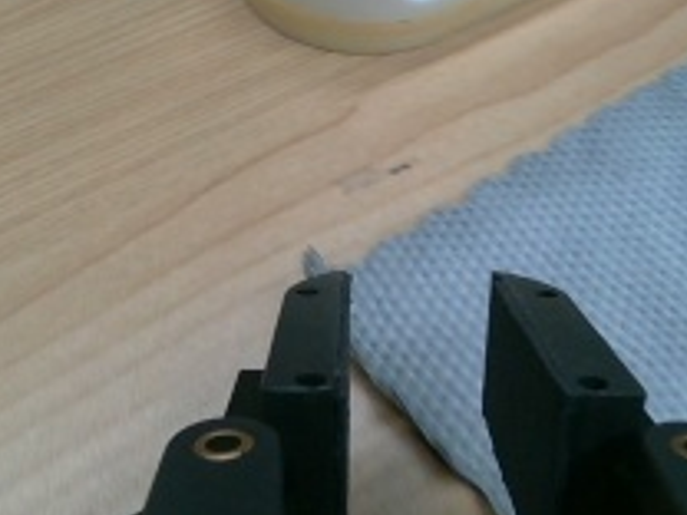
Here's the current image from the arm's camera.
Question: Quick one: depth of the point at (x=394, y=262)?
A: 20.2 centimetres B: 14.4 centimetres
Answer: B

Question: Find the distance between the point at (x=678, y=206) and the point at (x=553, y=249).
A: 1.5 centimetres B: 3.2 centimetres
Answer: B

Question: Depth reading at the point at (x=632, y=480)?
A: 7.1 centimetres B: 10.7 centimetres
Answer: A

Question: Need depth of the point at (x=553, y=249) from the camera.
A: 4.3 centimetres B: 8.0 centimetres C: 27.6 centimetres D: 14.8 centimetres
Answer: D

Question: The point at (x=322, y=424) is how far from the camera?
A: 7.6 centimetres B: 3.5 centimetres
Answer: A

